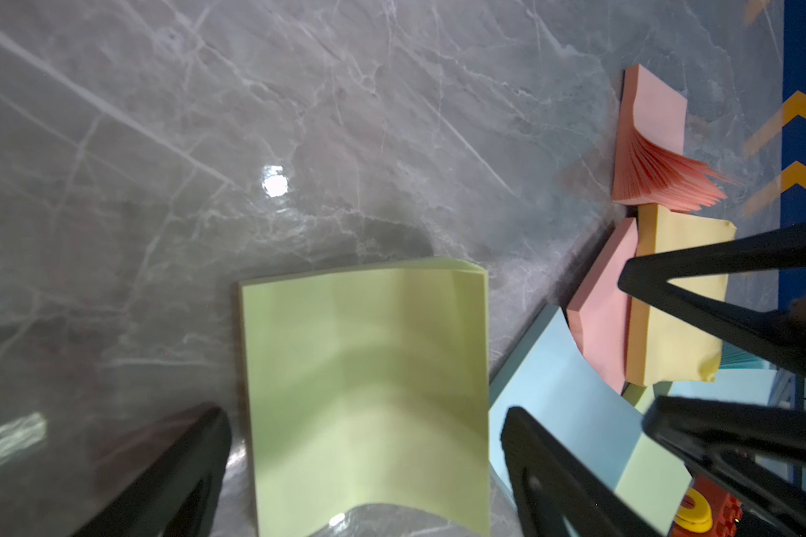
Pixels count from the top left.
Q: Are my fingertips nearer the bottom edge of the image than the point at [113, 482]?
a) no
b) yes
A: a
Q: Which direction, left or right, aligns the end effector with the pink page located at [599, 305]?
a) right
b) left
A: a
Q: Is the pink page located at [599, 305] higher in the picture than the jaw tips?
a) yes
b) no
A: a
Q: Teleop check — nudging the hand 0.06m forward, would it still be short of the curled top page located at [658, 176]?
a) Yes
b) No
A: a
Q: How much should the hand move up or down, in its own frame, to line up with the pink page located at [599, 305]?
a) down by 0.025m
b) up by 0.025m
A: a
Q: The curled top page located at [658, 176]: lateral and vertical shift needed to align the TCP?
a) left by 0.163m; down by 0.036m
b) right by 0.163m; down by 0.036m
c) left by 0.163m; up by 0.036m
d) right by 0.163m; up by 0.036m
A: d
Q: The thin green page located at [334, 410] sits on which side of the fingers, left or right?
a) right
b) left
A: b
